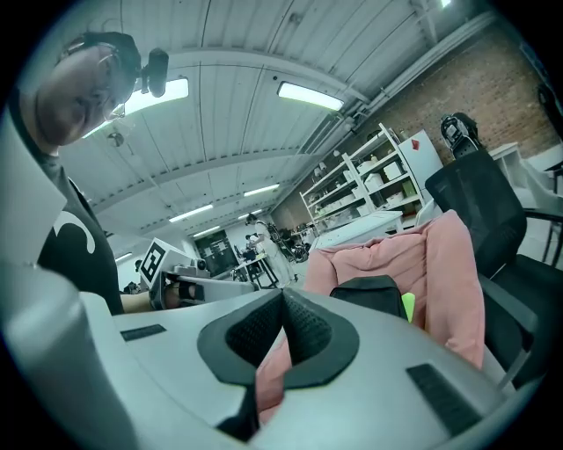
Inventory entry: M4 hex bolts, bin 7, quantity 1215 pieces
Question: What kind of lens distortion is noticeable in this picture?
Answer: It has a strong wide-angle fisheye look, with dark rounded corners.

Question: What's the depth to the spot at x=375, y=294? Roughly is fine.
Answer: 24 cm.

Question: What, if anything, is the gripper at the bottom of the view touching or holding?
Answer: It doesn't clearly appear to be holding anything, though pink material is visible through the gap in its middle.

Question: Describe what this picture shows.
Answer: A fisheye view from a gripper shows a workshop-like room with a person wearing glasses on the left, a puffy pink item and a black mesh chair on the right, and shelves in the background under a white ceiling with strip lights.

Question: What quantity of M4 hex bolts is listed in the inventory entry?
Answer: The entry lists 1215 pieces.

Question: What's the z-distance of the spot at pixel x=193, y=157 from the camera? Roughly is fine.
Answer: 206 cm.

